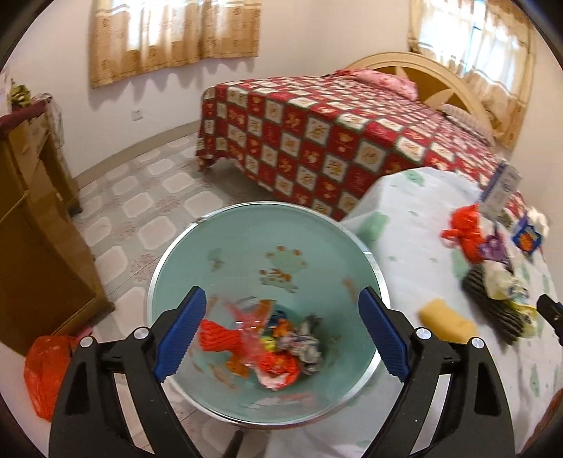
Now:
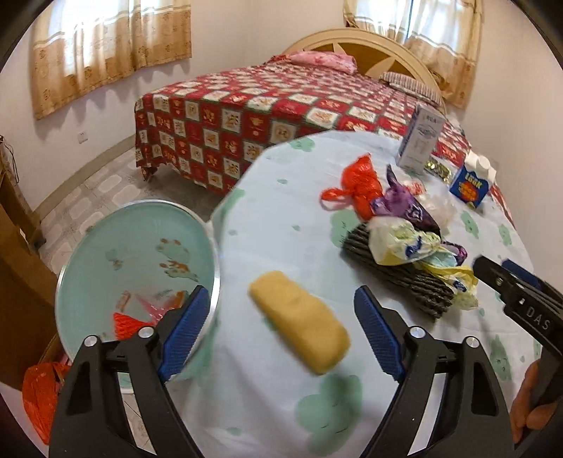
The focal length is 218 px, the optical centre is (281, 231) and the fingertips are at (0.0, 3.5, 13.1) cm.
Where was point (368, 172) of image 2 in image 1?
[476, 219]
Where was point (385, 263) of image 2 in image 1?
[495, 297]
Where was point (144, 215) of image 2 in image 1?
[271, 218]
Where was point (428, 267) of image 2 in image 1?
[512, 303]
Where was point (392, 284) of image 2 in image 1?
[491, 314]
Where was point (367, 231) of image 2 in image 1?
[482, 271]
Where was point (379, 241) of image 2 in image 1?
[493, 281]
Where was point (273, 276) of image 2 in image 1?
[439, 302]
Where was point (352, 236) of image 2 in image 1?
[472, 274]
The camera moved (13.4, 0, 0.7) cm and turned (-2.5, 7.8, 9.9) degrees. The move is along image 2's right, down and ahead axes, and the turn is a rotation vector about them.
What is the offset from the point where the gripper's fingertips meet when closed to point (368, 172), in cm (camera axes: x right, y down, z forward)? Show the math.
Same point in image 1: (476, 219)
Lens distortion: too large to triangulate
Depth by eye ≈ 24.8 cm
Right of the camera ≈ 10.7 cm
Down from the camera ≈ -7.3 cm
Offset = (right, down, depth) - fingertips = (10.7, -7.3, 24.8) - (0.0, 3.5, 13.1) = (10.7, -10.8, 11.7) cm
Between the fingers? no
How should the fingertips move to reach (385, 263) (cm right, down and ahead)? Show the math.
Same point in image 1: (495, 297)
Lens distortion: too large to triangulate
Depth by eye ≈ 16.7 cm
Right of the camera ≈ 8.7 cm
Down from the camera ≈ 2.7 cm
Offset = (right, down, depth) - fingertips = (8.7, 2.7, 16.7) - (0.0, 3.5, 13.1) = (8.7, -0.8, 3.6) cm
Between the fingers? no
